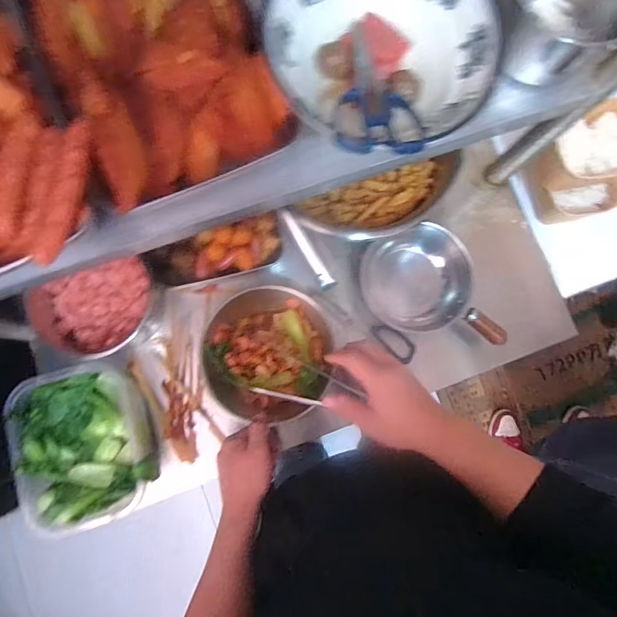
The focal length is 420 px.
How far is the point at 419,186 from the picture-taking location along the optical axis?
2.018 feet

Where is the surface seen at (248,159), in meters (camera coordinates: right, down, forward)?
(-0.058, -0.143, 0.401)

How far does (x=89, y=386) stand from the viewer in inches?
21.96

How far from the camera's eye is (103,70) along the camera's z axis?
1.177 feet

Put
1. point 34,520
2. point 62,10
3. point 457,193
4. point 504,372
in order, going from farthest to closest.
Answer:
point 504,372
point 457,193
point 34,520
point 62,10

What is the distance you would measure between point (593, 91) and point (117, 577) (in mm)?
1787

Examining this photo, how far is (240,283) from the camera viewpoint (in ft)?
2.137

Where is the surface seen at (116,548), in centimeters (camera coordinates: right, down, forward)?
(-66.5, 83.1, 144.3)

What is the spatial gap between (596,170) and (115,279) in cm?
74.7

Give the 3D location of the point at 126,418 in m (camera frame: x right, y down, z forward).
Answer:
(-0.229, 0.138, 0.525)

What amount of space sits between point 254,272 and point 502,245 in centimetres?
40.2

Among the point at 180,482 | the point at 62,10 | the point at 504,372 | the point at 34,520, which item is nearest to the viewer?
the point at 62,10

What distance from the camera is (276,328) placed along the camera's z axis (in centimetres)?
61.3

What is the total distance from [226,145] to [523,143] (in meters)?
0.445

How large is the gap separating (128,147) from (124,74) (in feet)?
0.224

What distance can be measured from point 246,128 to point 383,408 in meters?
0.310

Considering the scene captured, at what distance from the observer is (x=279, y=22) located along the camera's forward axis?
37.0cm

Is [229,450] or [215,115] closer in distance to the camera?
[215,115]

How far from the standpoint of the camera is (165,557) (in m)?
1.464

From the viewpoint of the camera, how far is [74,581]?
4.529 ft

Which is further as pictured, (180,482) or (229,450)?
(180,482)

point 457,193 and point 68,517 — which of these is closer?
point 68,517

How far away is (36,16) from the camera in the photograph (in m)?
0.365
